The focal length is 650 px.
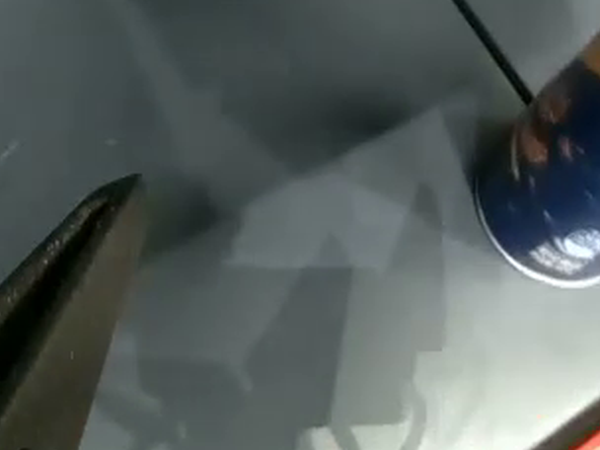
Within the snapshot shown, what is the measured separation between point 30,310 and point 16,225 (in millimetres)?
141

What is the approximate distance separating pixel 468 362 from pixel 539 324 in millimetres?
31

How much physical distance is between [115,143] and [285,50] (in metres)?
0.073

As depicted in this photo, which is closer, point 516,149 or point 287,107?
point 516,149

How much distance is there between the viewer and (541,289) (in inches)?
9.22

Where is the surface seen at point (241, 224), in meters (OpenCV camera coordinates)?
(-0.020, 0.000, 0.230)

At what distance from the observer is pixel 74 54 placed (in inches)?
9.55

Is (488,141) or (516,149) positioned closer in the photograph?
(516,149)

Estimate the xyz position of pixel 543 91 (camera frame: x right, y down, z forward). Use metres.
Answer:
(0.074, -0.041, 0.192)

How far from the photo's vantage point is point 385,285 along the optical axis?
0.229 meters

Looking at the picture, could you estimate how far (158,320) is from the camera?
0.715 feet

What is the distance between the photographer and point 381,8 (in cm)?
26.2

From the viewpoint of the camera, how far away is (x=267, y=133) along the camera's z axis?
241mm

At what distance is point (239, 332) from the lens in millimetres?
219

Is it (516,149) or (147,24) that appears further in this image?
(147,24)

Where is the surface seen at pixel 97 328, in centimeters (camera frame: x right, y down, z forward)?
(-3.3, 1.7, 10.8)

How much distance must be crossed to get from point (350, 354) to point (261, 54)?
0.387ft

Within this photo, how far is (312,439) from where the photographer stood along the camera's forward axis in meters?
0.212

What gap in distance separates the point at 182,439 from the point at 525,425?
0.119 meters

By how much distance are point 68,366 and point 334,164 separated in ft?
0.516

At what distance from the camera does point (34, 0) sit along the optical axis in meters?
0.247
